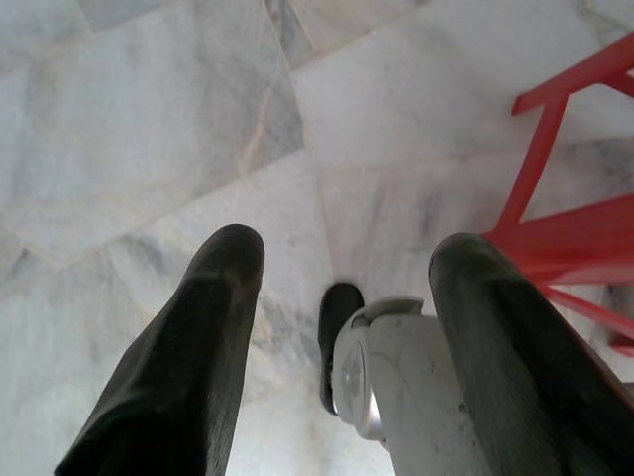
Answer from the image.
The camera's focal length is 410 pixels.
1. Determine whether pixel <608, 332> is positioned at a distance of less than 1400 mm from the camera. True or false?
true
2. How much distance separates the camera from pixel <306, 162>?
653 mm
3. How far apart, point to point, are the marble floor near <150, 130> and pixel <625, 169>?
796 mm
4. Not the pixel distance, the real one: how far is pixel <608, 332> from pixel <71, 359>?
853 mm
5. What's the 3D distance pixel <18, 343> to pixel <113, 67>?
467 mm
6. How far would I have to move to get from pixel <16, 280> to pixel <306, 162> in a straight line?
496 mm
